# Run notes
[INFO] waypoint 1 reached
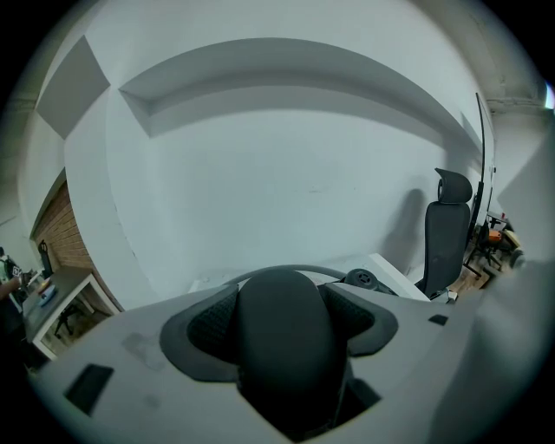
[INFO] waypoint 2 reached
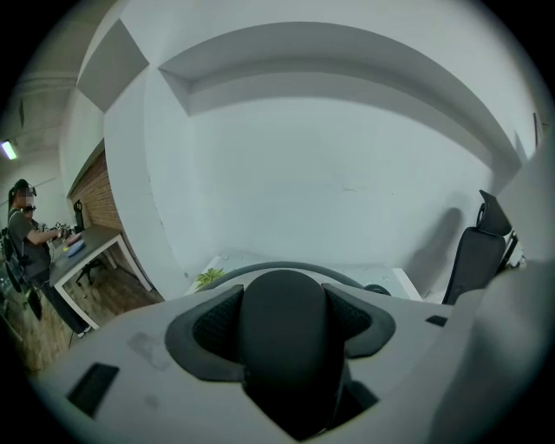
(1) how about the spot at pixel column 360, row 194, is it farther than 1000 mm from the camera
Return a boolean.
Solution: false
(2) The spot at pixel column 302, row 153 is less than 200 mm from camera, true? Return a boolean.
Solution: false
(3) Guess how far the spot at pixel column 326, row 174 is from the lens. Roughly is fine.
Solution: 387 mm
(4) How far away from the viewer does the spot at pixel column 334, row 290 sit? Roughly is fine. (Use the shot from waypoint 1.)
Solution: 85 mm
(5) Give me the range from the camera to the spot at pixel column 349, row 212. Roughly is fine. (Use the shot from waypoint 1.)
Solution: 505 mm
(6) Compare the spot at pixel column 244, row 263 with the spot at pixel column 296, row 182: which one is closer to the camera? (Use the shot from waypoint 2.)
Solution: the spot at pixel column 296, row 182
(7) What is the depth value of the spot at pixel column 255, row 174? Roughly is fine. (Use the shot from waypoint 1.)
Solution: 407 mm
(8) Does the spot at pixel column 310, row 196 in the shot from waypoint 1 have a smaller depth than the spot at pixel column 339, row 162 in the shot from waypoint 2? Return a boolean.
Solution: false
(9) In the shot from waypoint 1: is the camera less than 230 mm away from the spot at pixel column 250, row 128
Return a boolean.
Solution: false
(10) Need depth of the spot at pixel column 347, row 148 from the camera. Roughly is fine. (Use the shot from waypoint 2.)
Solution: 344 mm
